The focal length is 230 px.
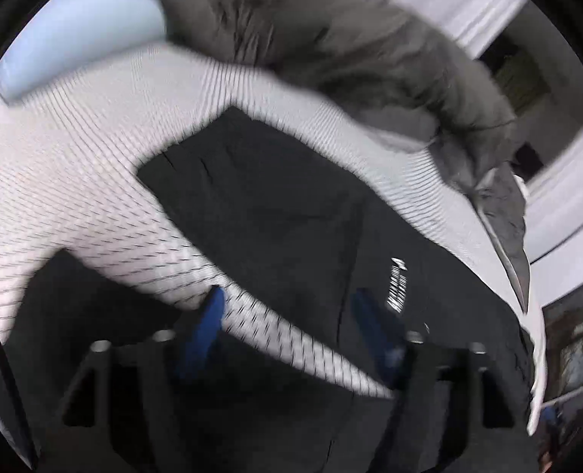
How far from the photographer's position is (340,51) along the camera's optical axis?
1.024 ft

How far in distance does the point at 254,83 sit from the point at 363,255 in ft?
1.066

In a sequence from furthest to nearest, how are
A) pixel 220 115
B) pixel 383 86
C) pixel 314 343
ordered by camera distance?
pixel 383 86 > pixel 220 115 > pixel 314 343

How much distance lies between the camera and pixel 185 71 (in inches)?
10.62

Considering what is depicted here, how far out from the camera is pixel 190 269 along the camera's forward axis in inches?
5.94

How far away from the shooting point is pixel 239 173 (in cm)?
21.6

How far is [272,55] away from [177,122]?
0.835 ft

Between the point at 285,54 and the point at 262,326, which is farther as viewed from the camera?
the point at 285,54

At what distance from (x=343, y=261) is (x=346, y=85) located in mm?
338

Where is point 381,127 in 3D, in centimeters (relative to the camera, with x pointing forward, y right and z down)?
(42.4, 18.8, -22.8)

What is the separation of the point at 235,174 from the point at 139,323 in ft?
0.507

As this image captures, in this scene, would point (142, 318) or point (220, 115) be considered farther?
point (220, 115)

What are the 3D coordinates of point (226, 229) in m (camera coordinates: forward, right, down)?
(0.182, -0.052, -0.005)

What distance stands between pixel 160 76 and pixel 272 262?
1.017 feet

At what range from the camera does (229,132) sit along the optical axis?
0.236 meters

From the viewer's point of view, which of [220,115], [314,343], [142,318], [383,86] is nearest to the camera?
[142,318]

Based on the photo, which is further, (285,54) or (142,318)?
(285,54)

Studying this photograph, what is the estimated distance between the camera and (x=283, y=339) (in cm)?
15.8

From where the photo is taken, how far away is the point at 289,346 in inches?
6.18

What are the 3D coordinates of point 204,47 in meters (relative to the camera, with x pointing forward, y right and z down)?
(0.304, -0.159, -0.350)

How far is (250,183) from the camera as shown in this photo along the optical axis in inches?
8.55

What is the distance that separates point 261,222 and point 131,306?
126 millimetres

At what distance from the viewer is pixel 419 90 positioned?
405 millimetres
